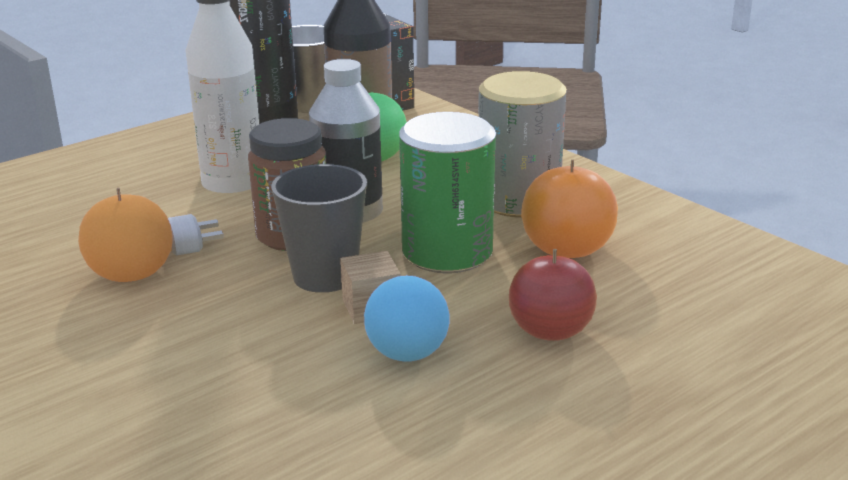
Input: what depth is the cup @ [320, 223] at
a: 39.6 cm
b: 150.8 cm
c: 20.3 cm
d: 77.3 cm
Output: d
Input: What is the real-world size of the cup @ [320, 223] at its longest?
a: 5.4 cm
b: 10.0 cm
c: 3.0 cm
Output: b
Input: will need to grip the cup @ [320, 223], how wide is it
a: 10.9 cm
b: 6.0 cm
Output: b
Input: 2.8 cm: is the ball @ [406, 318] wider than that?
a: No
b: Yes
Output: b
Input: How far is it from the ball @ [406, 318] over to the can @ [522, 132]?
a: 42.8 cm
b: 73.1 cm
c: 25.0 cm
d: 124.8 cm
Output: c
